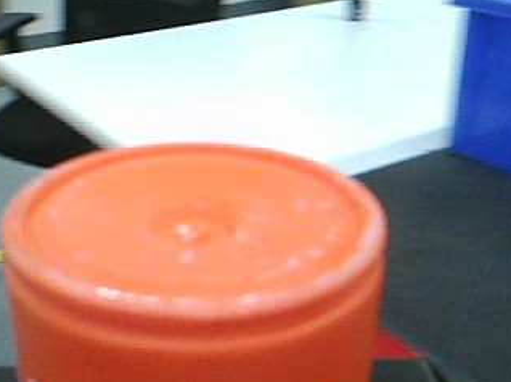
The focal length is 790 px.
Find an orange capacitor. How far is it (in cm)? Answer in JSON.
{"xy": [193, 371], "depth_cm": 7.8}
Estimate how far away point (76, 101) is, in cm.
115.0
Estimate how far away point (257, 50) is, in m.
1.38
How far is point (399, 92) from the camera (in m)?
1.14
